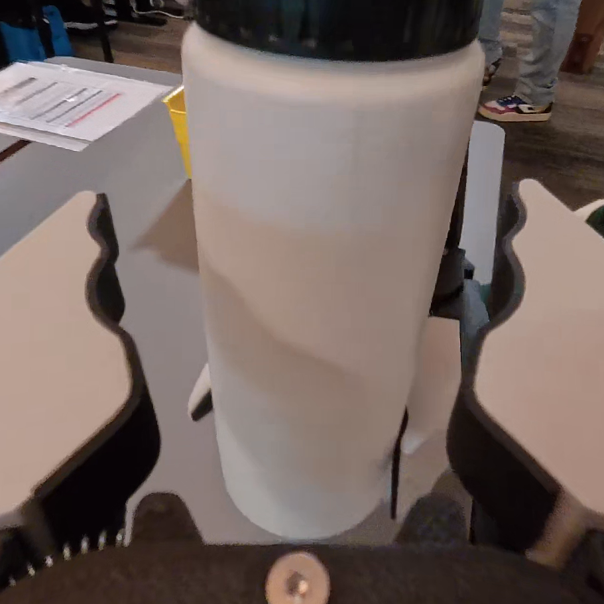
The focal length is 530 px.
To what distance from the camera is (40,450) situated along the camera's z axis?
0.07m

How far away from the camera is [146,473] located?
3.24 inches

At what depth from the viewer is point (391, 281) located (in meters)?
0.13

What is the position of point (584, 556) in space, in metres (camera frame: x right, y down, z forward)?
(0.031, 0.027, 0.063)

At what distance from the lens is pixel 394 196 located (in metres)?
0.12

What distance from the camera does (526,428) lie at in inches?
2.82

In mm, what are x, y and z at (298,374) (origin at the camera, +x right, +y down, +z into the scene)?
(-1, 18, 153)

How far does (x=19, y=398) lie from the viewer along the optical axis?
7.6cm

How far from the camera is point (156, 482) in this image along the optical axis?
0.37 metres

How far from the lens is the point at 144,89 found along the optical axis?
786 mm

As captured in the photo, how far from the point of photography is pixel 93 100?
756mm
